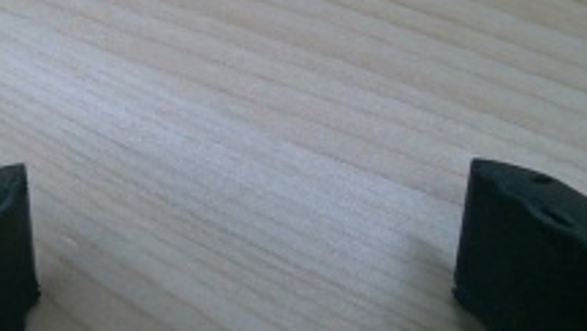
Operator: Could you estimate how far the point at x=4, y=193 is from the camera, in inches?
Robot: 2.9 in
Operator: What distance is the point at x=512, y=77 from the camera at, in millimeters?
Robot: 135 mm
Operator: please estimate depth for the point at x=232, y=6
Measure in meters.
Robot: 0.134 m
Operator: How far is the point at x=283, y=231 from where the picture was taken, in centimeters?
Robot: 11.0 cm
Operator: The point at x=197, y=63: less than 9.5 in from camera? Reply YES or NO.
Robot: YES
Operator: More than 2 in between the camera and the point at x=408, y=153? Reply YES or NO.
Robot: YES
